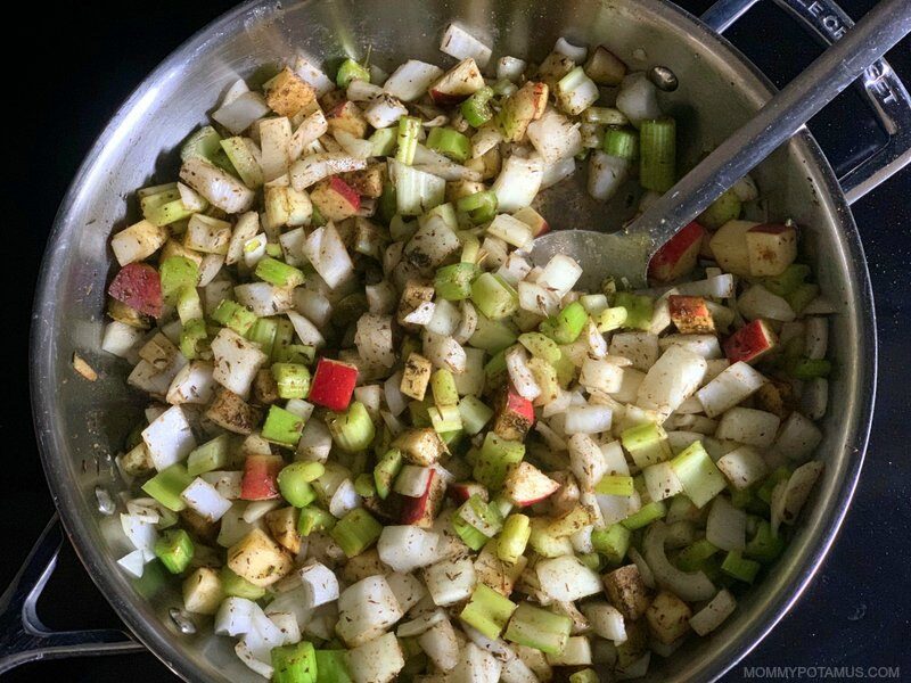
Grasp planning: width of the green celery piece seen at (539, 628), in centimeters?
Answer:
Approximately 1.3 centimeters.
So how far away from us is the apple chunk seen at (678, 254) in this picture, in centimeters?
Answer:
49.9 centimeters from the camera.
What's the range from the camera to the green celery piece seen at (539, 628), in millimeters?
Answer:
Roughly 460 millimeters.
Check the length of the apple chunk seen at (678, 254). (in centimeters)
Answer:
Roughly 2.5 centimeters at its longest.
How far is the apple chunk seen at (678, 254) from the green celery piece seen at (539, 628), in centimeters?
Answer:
About 14.1 centimeters.
